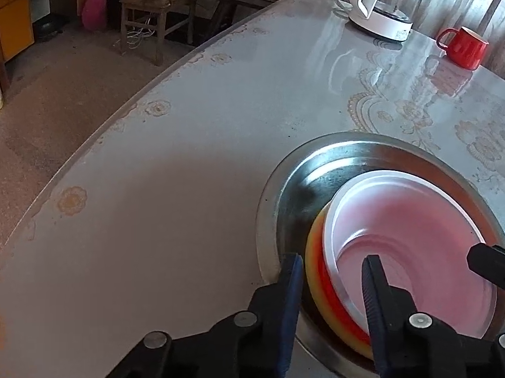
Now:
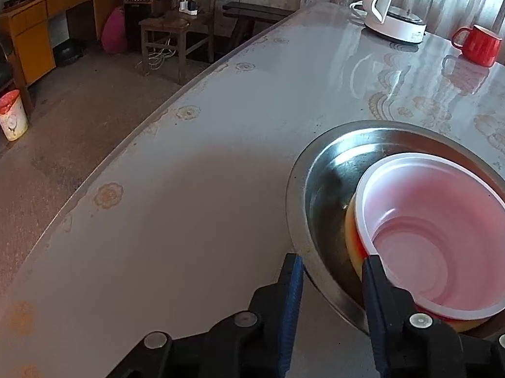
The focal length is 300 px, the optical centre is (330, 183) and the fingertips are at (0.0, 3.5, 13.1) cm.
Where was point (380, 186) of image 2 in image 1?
[354, 204]
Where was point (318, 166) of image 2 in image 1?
[294, 180]
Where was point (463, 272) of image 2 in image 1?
[430, 294]
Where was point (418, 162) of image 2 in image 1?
[394, 180]
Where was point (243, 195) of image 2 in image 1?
[211, 204]
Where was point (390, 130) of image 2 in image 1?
[370, 143]
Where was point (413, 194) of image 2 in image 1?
[386, 213]
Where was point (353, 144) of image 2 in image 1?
[331, 157]
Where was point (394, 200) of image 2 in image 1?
[366, 218]
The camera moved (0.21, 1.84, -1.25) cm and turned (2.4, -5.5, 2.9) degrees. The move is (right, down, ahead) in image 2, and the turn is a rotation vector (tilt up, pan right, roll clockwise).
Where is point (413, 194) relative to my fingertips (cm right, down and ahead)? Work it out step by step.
Match in image 1: (386, 213)
Lens distortion: small
With the camera's turn undone = (386, 213) rotated by (-2.4, 5.5, -2.9) degrees = (419, 223)
Disparity in y = 223 - 194 = 29 px
Pixels from centre = 223 - 183 = 40 px
Depth = (focal length * move down - pixels from centre * move ahead) / disparity = (300 * 1.84 - 40 * (-1.25)) / 29 = (552 - (-50)) / 29 = 602 / 29 = 20.8 cm
Right of the camera ~ 5.9 cm
Down from the camera ~ 0.8 cm
Offset = (right, down, depth) - fingertips = (5.9, 0.8, 20.8) - (0.0, 3.5, 13.1) = (5.9, -2.7, 7.7) cm
Between the fingers? no
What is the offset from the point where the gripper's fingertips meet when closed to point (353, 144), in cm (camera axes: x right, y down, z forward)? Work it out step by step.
Match in image 1: (331, 157)
Lens distortion: small
With the camera's turn undone = (331, 157) rotated by (-2.4, 5.5, -2.9) degrees = (359, 169)
Disparity in y = 169 - 144 = 25 px
Pixels from centre = 169 - 183 = -14 px
Depth = (focal length * move down - pixels from centre * move ahead) / disparity = (300 * 1.84 - (-14) * (-1.25)) / 25 = (552 - 17.5) / 25 = 534.5 / 25 = 21.4 cm
Right of the camera = (x - centre x) * depth / focal length = (353 - 330) * 21.4 / 300 = 1.6 cm
Down from the camera = (y - centre y) * depth / focal length = (144 - 183) * 21.4 / 300 = -2.8 cm
Offset = (right, down, depth) - fingertips = (1.6, -2.8, 21.4) - (0.0, 3.5, 13.1) = (1.6, -6.3, 8.3) cm
Between the fingers? no
